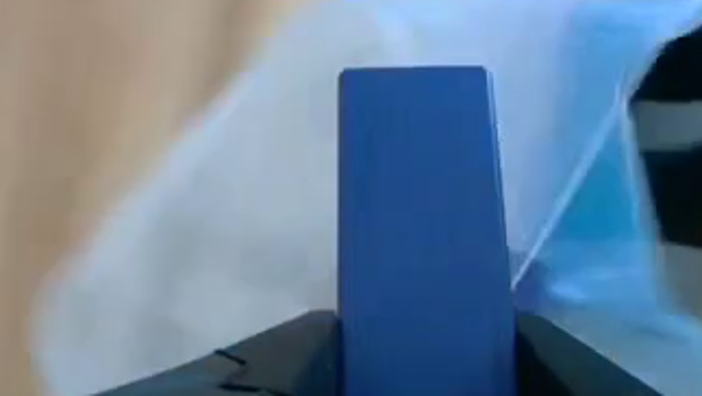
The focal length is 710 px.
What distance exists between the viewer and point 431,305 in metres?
0.10

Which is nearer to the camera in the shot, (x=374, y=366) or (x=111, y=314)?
(x=374, y=366)

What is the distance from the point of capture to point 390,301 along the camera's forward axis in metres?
0.10

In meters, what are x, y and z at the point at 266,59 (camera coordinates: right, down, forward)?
(-0.028, -0.045, 0.234)

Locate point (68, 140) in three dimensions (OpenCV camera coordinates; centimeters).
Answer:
(-8.5, -1.7, 21.3)

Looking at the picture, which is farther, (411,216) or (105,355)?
(105,355)

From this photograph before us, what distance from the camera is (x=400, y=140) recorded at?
10.8 centimetres

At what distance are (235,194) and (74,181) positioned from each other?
0.165 feet

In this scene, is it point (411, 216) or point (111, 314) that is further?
point (111, 314)

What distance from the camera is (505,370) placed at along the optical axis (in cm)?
9.3

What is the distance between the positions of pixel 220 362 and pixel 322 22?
0.18 m

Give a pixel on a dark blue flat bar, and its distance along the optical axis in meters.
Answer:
(424,283), 0.098 meters

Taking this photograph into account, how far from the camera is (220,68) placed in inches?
9.00

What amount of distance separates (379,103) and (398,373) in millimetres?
42

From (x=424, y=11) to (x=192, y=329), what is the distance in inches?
5.42

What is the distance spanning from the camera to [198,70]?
22.6 cm

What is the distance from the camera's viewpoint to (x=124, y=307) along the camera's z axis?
22.5 centimetres

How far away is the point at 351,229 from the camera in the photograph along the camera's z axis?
0.335 ft
